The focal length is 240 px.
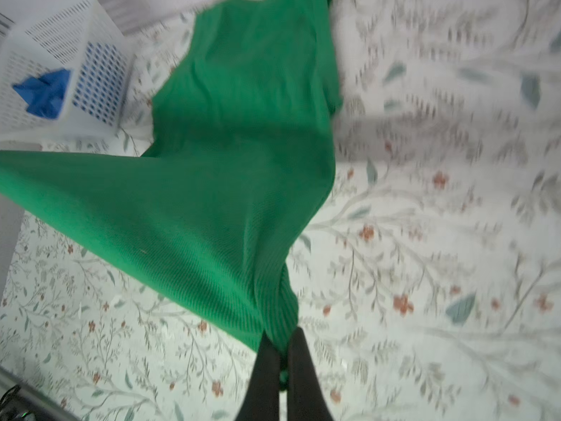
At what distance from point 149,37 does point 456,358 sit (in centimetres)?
70.4

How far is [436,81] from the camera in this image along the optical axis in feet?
0.862

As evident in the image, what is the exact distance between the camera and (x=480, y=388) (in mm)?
211

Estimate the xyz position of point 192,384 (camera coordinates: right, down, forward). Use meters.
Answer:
(-0.119, 0.220, 0.330)

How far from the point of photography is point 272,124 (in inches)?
12.51

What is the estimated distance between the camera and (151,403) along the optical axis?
35.2 cm

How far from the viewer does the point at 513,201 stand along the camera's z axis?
0.220 meters

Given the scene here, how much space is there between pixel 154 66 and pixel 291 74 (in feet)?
1.077

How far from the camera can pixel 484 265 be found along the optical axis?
0.727 ft

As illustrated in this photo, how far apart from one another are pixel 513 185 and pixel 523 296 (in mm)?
95

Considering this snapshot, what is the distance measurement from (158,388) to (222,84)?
1.401 ft

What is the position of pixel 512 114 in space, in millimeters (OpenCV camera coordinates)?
(230, -89, 230)

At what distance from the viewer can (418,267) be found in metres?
0.243

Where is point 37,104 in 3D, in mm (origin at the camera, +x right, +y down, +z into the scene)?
(-457, -187, 453)

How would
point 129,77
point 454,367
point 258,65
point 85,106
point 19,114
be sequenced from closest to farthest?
point 454,367 → point 258,65 → point 85,106 → point 129,77 → point 19,114

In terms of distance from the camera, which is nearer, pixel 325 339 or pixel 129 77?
pixel 325 339

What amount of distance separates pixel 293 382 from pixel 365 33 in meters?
0.371

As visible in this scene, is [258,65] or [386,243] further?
[258,65]

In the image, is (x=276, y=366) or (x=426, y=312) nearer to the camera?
(x=276, y=366)

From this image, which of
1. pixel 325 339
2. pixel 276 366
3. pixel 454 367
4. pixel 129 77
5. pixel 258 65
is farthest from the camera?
pixel 129 77

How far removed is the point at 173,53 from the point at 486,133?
51.8 cm

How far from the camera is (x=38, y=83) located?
45.2 centimetres

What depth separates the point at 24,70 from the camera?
0.572 meters
